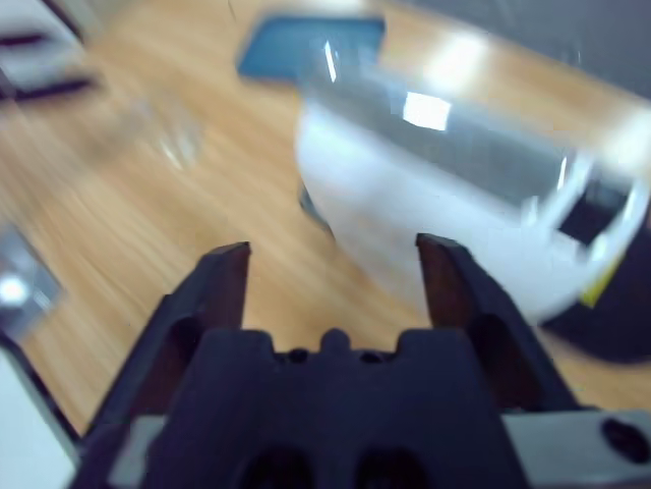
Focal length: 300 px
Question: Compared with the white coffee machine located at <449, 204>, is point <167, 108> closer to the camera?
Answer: No

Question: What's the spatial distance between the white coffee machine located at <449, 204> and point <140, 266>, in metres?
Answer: Roughly 0.426 m

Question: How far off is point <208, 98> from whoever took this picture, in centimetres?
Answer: Roughly 51.7 cm

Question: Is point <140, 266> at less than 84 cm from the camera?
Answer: Yes

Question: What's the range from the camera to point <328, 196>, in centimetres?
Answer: Roughly 23.5 cm

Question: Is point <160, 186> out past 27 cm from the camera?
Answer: Yes

